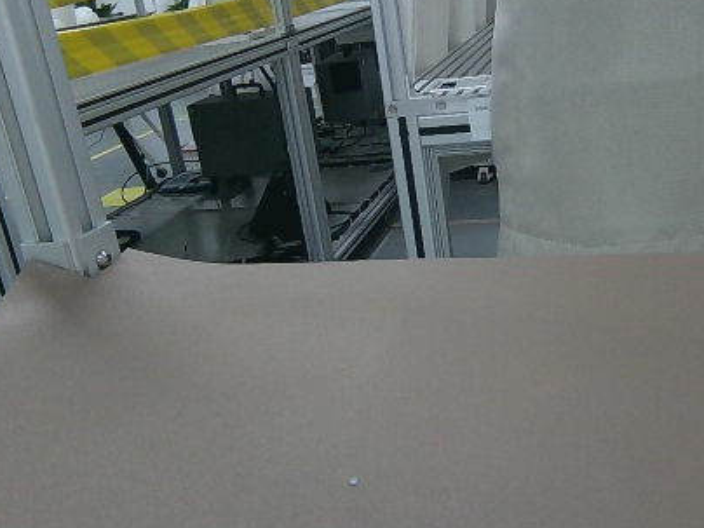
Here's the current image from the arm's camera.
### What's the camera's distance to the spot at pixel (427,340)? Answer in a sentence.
Measured from the camera, the spot at pixel (427,340) is 315 millimetres away.

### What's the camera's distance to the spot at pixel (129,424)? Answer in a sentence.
Measured from the camera, the spot at pixel (129,424) is 296 millimetres away.

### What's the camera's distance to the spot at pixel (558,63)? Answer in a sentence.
Measured from the camera, the spot at pixel (558,63) is 869 millimetres away.

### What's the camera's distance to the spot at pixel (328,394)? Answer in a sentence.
Measured from the camera, the spot at pixel (328,394) is 291 millimetres away.

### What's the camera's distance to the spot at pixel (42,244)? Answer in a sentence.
Measured from the camera, the spot at pixel (42,244) is 411 millimetres away.

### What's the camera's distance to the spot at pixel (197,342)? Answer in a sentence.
Measured from the camera, the spot at pixel (197,342) is 347 millimetres away.

